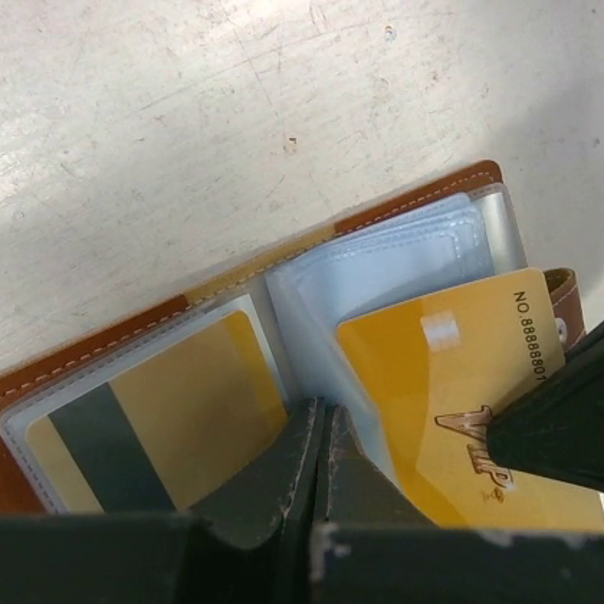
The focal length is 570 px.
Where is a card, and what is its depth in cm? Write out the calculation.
Position in the image: (143, 432)
Edges: (36, 488), (274, 369)
Apparent span = √((274 - 36)² + (488 - 369)²) = 266 px
Real span ≈ 6.0 cm
Depth = focal length × real span / apparent span = 570 × 6.0 / 266 = 12.9 cm
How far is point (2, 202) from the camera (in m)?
0.112
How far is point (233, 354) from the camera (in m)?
0.139
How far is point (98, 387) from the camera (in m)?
0.122
